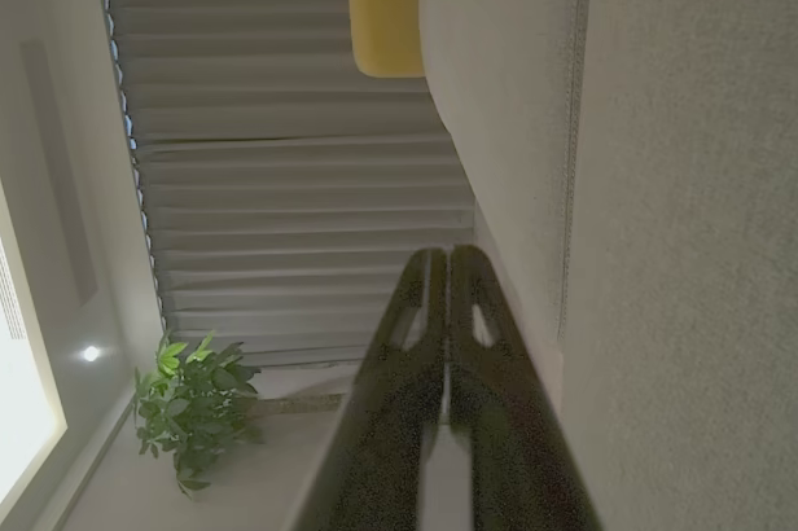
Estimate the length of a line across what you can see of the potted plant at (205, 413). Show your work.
Real span: about 62.5 cm
Endpoints: (156, 369), (239, 444)
Span in the image = sqrt((239 - 156)^2 + (444 - 369)^2) = 112 px
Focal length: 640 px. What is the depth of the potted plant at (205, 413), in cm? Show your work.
Depth = focal length * real span / span in the image = 640 * 62.5 / 112 = 357.1 cm
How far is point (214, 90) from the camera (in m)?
3.663
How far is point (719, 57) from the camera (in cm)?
21.2
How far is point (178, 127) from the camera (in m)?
3.717
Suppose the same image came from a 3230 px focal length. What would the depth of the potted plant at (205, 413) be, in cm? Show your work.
Depth = focal length * real span / span in the image = 3230 * 62.5 / 112 = 1802.5 cm
